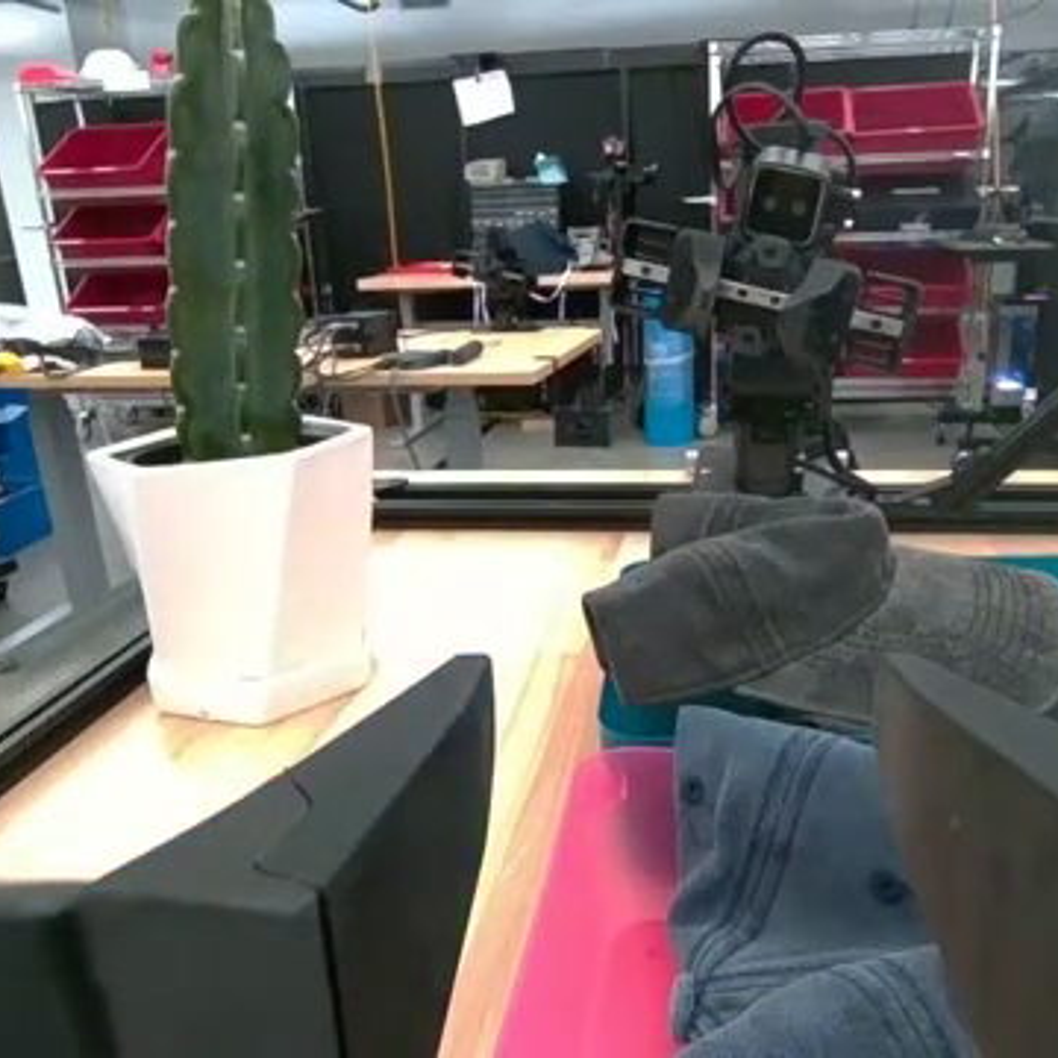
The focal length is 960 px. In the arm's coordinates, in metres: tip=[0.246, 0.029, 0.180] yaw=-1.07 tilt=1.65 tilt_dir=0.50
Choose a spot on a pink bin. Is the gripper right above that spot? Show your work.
Pink bin: pixel (586, 1012)
Spot straight below the gripper: below the image
Error right in the image ≈ -0.022 m
Error up in the image ≈ 0.164 m
Image right, in the arm's axes = (cos(yaw), sin(yaw)) = (cos(-1.07), sin(-1.07)) = (0.480, -0.877)
Image up, in the arm's axes = (-sin(yaw), cos(yaw)) = (0.877, 0.480)
Move = error right × image right + error up × image up = -0.022 × (0.480, -0.877) + 0.164 × (0.877, 0.480) = (0.133, 0.098) m
New position = tip + move = (0.246, 0.029) + (0.133, 0.098) = (0.379, 0.127) m
Length of the move = √(0.133² + 0.098²) = 0.165 m
Lined up (within 0.02 m)? 0.165 ≥ 0.02, so no
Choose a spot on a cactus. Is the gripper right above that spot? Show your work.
Cactus: pixel (233, 192)
Spot straight below the gripper: below the image
Error right in the image ≈ -0.190 m
Error up in the image ≈ 0.378 m
Image right, in the arm's axes = (cos(yaw), sin(yaw)) = (cos(-1.07), sin(-1.07)) = (0.480, -0.877)
Image up, in the arm's axes = (-sin(yaw), cos(yaw)) = (0.877, 0.480)
Move = error right × image right + error up × image up = -0.190 × (0.480, -0.877) + 0.378 × (0.877, 0.480) = (0.240, 0.348) m
New position = tip + move = (0.246, 0.029) + (0.240, 0.348) = (0.486, 0.377) m
Length of the move = √(0.240² + 0.348²) = 0.423 m
Lined up (within 0.02 m)? 0.423 ≥ 0.02, so no
